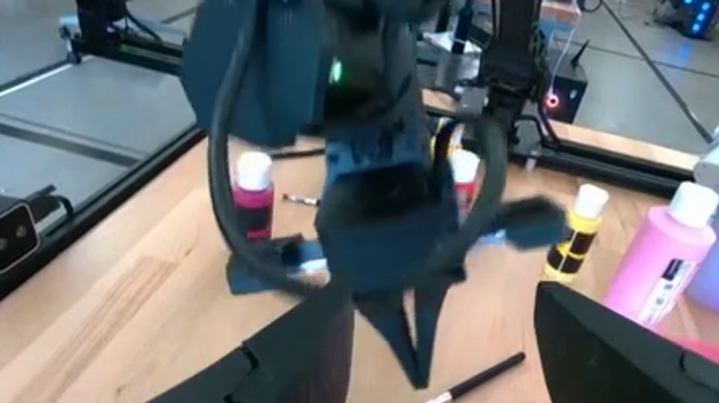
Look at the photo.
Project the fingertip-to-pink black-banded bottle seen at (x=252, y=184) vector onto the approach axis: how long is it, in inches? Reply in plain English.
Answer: 12.3 inches along the approach axis.
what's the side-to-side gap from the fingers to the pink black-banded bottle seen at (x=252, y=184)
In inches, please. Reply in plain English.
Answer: 5.1 inches to the left, approximately.
